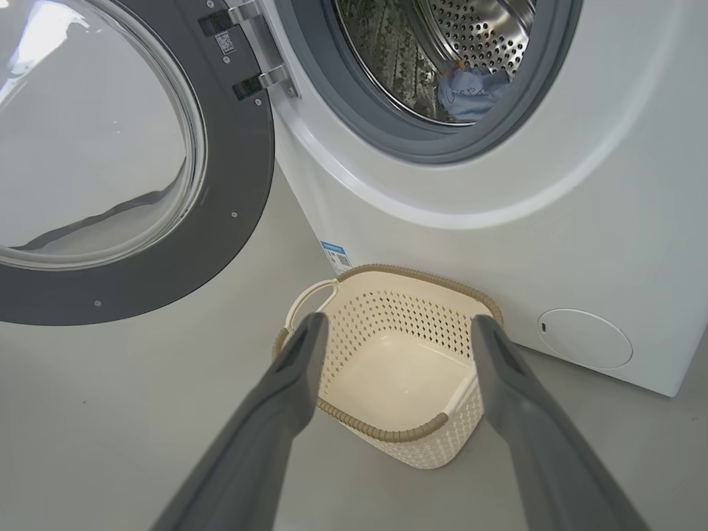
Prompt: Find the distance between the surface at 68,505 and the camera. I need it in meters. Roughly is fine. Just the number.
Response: 0.58

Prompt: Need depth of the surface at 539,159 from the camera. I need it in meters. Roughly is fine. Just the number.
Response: 0.31

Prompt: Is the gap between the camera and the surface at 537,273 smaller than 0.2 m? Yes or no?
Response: no

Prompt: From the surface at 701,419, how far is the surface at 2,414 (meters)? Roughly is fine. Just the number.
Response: 1.29

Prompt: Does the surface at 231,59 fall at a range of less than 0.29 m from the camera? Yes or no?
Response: no

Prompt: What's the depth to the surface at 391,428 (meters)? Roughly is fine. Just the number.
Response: 0.49

